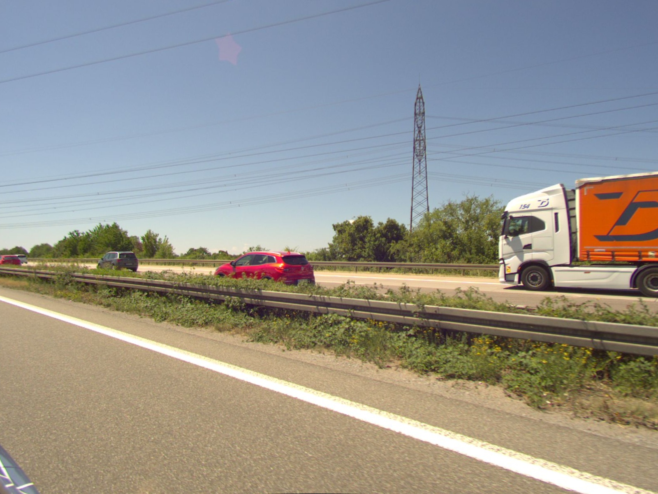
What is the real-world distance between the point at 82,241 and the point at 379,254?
212ft

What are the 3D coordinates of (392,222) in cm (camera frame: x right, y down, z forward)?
(504, -186, 3279)

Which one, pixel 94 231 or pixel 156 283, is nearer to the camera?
pixel 156 283

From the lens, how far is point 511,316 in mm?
5163

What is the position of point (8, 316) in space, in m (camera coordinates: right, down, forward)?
(-7.63, 1.61, 9.57)

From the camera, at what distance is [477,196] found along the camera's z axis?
4006 cm

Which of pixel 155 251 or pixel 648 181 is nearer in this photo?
pixel 648 181

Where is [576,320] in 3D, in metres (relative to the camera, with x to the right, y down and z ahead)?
(2.81, 0.81, 4.75)

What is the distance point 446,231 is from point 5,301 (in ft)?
87.1

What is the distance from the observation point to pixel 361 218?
3623 cm

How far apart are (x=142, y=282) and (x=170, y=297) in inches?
54.9

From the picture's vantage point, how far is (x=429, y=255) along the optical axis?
29.4 metres

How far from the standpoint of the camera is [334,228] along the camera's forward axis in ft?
120

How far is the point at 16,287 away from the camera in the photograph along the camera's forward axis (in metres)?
18.5

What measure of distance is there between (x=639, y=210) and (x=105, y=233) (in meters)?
81.1

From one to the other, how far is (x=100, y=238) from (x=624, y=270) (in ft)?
271

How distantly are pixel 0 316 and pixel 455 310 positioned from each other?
33.6ft

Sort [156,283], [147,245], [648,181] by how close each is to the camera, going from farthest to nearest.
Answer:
[147,245] → [648,181] → [156,283]

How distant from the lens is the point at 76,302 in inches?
500

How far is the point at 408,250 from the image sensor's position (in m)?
31.2

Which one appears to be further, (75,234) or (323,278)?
(75,234)

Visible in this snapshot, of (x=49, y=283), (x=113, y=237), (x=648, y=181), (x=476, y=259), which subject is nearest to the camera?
(x=648, y=181)

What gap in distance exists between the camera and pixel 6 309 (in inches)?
422
